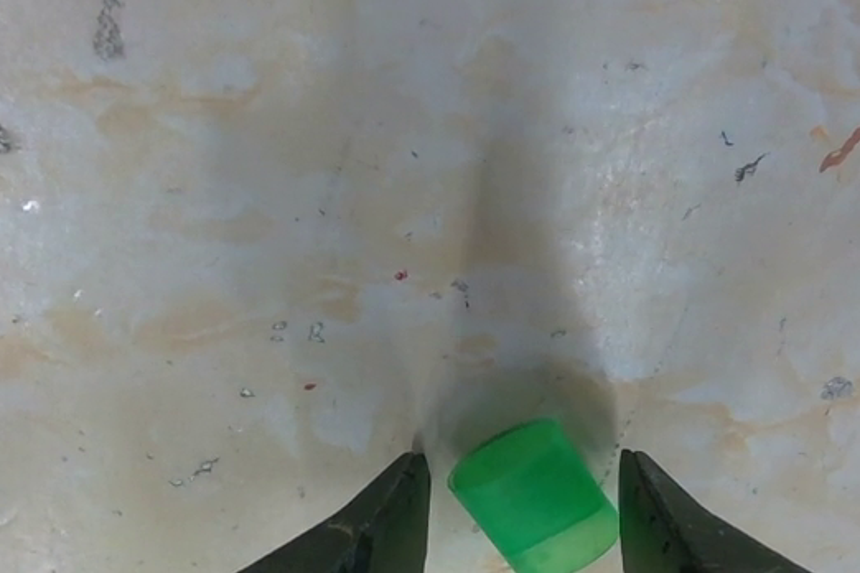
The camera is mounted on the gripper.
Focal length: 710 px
1. Estimate the camera's range to the green cap. Roughly is fine. Write numbers in words.
fourteen centimetres
2. Could you tell me whether the green cap would fit into a gap 1.4 centimetres wide? Write 1 for yes and 0 for no.
0
